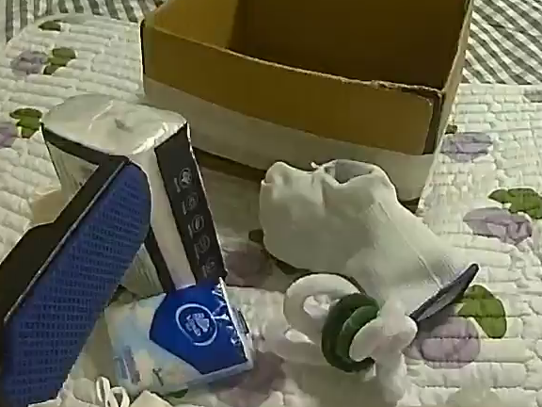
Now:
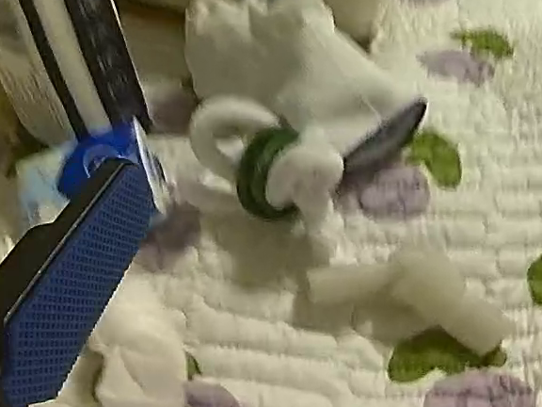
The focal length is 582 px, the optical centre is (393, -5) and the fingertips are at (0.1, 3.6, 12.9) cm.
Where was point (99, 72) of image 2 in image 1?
[187, 236]
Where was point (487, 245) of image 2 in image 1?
[528, 384]
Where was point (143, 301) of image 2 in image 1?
out of view
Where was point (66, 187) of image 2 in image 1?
[159, 337]
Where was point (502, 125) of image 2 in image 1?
[540, 280]
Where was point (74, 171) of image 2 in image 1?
[166, 324]
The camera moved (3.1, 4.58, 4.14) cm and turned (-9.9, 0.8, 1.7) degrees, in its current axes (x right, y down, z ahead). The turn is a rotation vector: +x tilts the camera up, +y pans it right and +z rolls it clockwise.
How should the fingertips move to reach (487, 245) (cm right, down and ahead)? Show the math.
In image 1: (528, 384)
Lens distortion: too large to triangulate
Estimated depth ≈ 24.5 cm
Right of the camera ≈ 4.3 cm
Down from the camera ≈ 11.4 cm
From the fingertips = (right, down, depth) − fingertips = (4.3, 11.4, 24.5) − (0.1, 3.6, 12.9) = (4.2, 7.8, 11.6) cm
Between the fingers? no
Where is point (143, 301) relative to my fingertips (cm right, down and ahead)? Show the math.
In image 1: out of view, so can't triangulate
Estimated depth ≈ 19.6 cm
Right of the camera ≈ -10.2 cm
Down from the camera ≈ 12.4 cm
From the fingertips = (right, down, depth) − fingertips = (-10.2, 12.4, 19.6) − (0.1, 3.6, 12.9) = (-10.3, 8.8, 6.7) cm
Between the fingers? no
